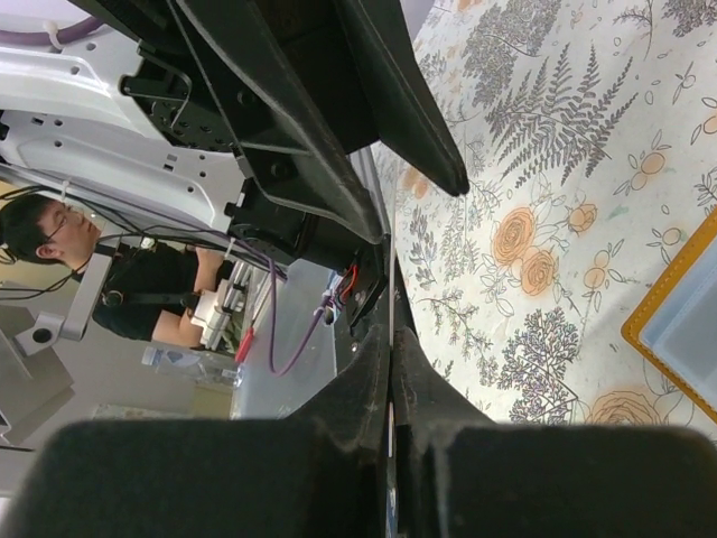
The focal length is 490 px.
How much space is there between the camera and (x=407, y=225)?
0.470 metres

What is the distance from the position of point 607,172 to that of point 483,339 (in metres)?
0.121

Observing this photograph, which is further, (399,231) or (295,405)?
(295,405)

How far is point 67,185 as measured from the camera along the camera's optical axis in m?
0.469

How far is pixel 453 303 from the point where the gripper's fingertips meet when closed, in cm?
20.4

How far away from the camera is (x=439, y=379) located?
97 millimetres

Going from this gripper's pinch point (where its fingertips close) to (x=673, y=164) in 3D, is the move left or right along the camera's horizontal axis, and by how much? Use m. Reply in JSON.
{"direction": "right", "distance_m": 0.133}

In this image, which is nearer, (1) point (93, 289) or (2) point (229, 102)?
(2) point (229, 102)

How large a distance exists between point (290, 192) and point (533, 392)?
0.518ft

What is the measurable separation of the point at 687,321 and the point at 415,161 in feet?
0.381

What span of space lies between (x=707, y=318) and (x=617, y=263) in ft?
0.202

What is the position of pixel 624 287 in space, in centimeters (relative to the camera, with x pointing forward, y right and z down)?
(21.4, 12.3, 0.9)

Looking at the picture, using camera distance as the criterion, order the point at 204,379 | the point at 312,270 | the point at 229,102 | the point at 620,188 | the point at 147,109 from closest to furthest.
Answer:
the point at 229,102
the point at 620,188
the point at 147,109
the point at 312,270
the point at 204,379

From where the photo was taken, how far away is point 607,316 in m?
0.216

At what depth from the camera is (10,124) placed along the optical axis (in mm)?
408

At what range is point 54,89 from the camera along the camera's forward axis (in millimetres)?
336

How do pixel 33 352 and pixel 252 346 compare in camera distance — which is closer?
pixel 33 352

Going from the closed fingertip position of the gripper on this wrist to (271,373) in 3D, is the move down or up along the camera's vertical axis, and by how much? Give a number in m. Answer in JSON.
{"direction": "down", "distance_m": 0.142}

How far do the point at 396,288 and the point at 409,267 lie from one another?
0.024 metres

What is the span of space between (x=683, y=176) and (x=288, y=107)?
0.174 meters

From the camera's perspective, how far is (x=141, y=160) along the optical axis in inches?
17.32

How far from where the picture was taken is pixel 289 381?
2.163 feet

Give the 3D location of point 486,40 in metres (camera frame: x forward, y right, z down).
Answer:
(0.441, 0.119, -0.211)

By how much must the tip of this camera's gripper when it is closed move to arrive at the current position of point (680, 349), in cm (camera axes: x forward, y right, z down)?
(1.9, 10.7, 0.9)

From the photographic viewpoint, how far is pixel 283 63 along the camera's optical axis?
0.500 feet

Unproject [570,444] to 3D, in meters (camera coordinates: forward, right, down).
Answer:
(0.031, 0.014, 0.012)

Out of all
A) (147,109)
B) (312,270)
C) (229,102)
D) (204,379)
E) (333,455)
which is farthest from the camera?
(204,379)
